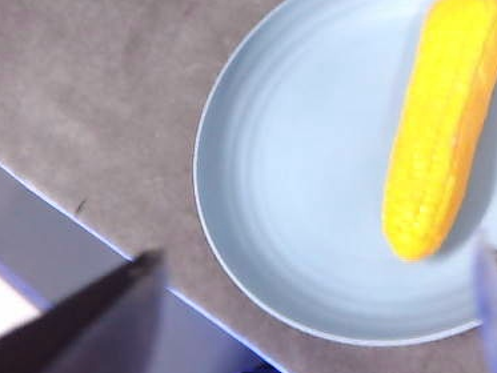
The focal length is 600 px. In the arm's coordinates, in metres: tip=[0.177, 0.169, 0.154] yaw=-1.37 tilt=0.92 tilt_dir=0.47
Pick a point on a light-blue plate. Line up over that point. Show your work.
Light-blue plate: pixel (300, 120)
Where the gripper would land: (430, 365)
Gap right in the image ≈ -0.059 m
Gap up in the image ≈ 0.126 m
Image right, in the arm's axes = (cos(yaw), sin(yaw)) = (cos(-1.37), sin(-1.37)) = (0.199, -0.980)
Image up, in the arm's axes = (-sin(yaw), cos(yaw)) = (0.980, 0.199)
Move = gap right · image right + gap up · image up = -0.059 · (0.199, -0.980) + 0.126 · (0.980, 0.199) = (0.112, 0.083) m
Target = tip + move = (0.177, 0.169) + (0.112, 0.083) = (0.289, 0.252) m
Distance to move = √(0.112² + 0.083²) = 0.139 m
Lined up before moving (within 0.02 m)? 0.139 ≥ 0.02, so no
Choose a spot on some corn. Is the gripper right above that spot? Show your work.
Corn: pixel (465, 37)
Where the gripper would land: (430, 365)
Gap right in the image ≈ 0.033 m
Gap up in the image ≈ 0.131 m
Image right, in the arm's axes = (cos(yaw), sin(yaw)) = (cos(-1.37), sin(-1.37)) = (0.199, -0.980)
Image up, in the arm's axes = (-sin(yaw), cos(yaw)) = (0.980, 0.199)
Move = gap right · image right + gap up · image up = 0.033 · (0.199, -0.980) + 0.131 · (0.980, 0.199) = (0.135, -0.006) m
Target = tip + move = (0.177, 0.169) + (0.135, -0.006) = (0.312, 0.163) m
Distance to move = √(0.135² + (-0.006)²) = 0.135 m
Lined up (within 0.02 m)? 0.135 ≥ 0.02, so no
